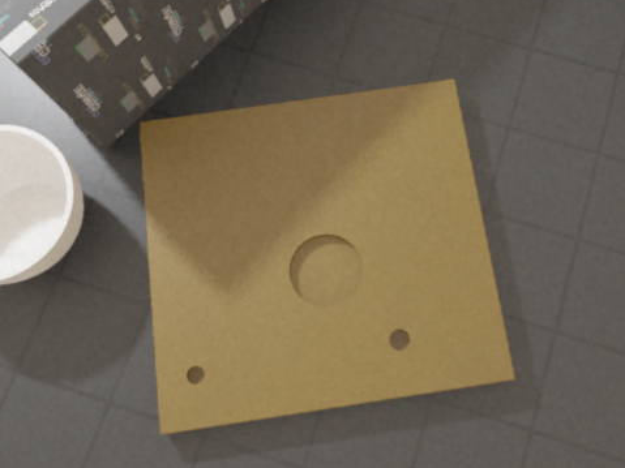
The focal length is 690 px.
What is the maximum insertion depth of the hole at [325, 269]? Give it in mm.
5mm

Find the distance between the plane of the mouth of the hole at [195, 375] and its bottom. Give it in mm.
6mm

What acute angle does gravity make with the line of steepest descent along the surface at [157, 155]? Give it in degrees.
90 degrees

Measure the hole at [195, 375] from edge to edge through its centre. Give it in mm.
9mm

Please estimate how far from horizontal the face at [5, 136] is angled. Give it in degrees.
83 degrees

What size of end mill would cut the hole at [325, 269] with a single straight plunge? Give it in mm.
40mm

